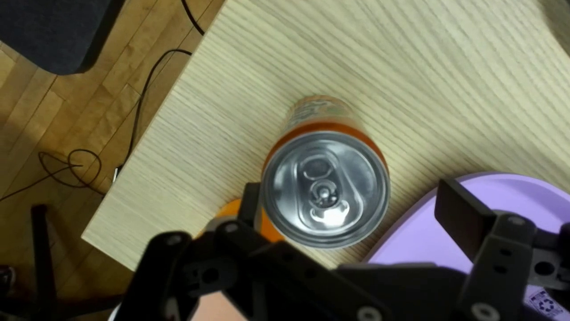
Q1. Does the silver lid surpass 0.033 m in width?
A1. yes

